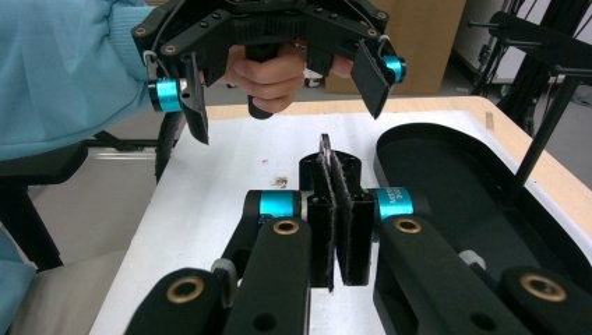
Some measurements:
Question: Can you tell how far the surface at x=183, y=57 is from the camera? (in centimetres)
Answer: The surface at x=183, y=57 sits about 14.8 cm away.

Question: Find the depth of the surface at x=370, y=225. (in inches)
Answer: The surface at x=370, y=225 sits about 3.2 in away.

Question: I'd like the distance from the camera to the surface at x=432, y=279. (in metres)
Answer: Roughly 0.053 m.

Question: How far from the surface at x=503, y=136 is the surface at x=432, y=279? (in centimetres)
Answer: Approximately 57.3 cm.

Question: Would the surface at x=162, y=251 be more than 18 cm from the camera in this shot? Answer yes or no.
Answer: Yes

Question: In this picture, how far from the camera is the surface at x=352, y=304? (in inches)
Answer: That's 11.0 in.

